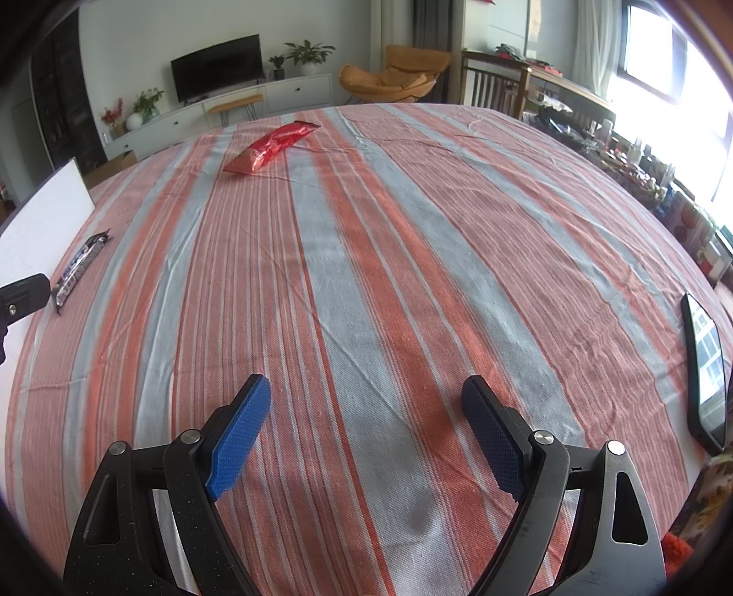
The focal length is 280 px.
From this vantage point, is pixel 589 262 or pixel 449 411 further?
pixel 589 262

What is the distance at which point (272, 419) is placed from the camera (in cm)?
11.0

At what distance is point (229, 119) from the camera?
6.379 ft

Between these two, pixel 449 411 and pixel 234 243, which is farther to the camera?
pixel 234 243

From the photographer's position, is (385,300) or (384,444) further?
(385,300)

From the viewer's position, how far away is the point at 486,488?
0.09 metres

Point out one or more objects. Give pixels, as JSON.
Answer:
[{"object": "chocolate bar", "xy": [77, 271]}, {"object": "black phone", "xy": [706, 372]}]

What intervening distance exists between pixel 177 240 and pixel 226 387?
147 millimetres

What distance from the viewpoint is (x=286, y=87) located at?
1.92 meters

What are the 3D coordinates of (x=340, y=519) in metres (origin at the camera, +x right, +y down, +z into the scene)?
(-0.008, 0.081, 0.083)

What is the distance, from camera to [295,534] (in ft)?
0.26

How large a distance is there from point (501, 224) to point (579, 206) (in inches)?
5.51

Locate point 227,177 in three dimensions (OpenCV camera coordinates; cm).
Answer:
(-14.7, -13.7, 26.1)

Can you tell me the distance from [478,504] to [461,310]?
97mm

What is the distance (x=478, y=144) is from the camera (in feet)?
1.04

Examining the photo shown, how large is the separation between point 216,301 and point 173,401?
64 mm

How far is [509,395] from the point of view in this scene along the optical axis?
113 millimetres

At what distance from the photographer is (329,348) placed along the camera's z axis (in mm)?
132
